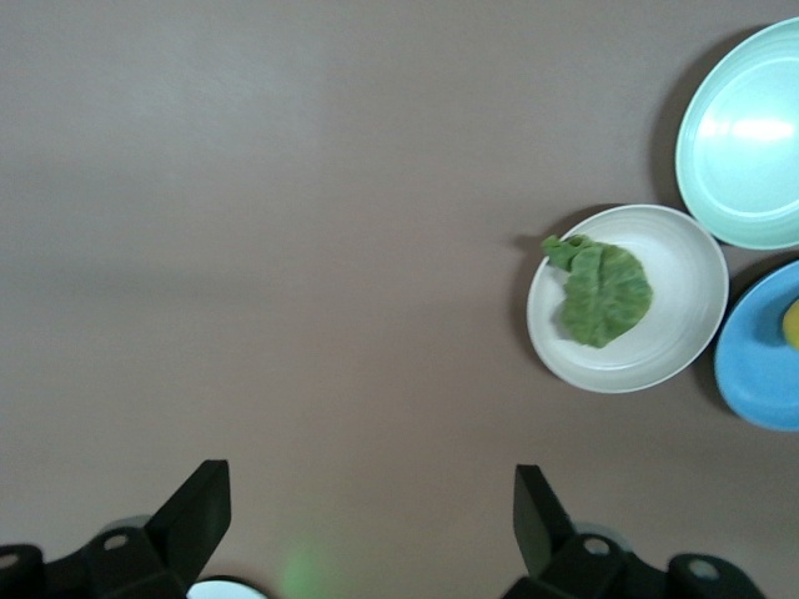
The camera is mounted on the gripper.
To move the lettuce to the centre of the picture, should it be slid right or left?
left
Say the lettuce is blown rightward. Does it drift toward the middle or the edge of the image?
the edge
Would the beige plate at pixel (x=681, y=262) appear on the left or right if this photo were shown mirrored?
left
